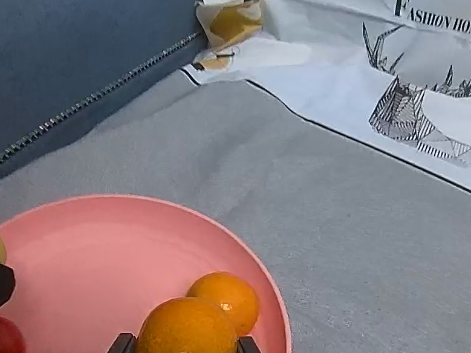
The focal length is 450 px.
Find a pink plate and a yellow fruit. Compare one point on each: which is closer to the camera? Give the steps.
Pink plate: at (95, 262), depth ≈ 27.4 cm
Yellow fruit: at (229, 292), depth ≈ 23.2 cm
Compare the depths: 23.2 < 27.4
Closer: yellow fruit
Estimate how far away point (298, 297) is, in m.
0.272
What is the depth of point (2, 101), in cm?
29.4
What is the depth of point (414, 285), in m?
0.277
